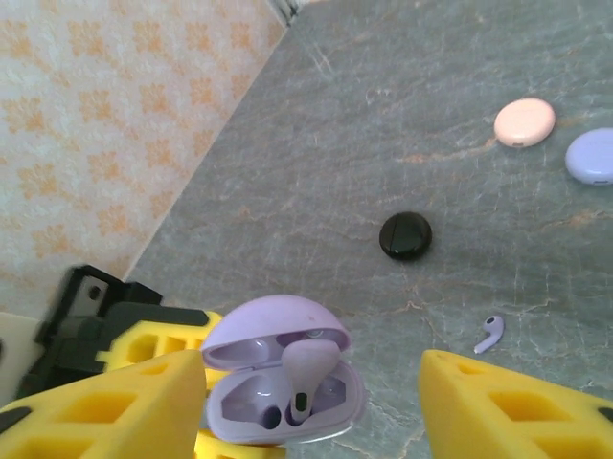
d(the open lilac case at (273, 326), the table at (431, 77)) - 430 millimeters.
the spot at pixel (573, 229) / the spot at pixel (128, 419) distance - 333 millimeters.
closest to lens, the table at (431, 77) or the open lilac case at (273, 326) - The open lilac case.
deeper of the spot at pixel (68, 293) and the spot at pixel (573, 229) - The spot at pixel (573, 229).
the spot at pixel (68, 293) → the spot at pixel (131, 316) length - 41 millimeters.
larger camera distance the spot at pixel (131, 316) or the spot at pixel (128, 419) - The spot at pixel (131, 316).
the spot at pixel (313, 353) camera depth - 109 millimeters.
